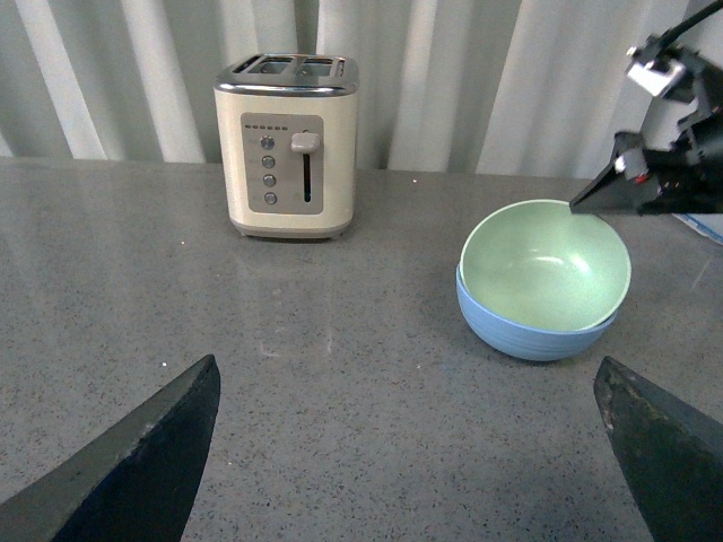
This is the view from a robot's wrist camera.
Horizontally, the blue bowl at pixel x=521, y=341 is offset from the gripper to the right.
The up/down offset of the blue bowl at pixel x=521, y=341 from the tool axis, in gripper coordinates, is 5.8 inches down.
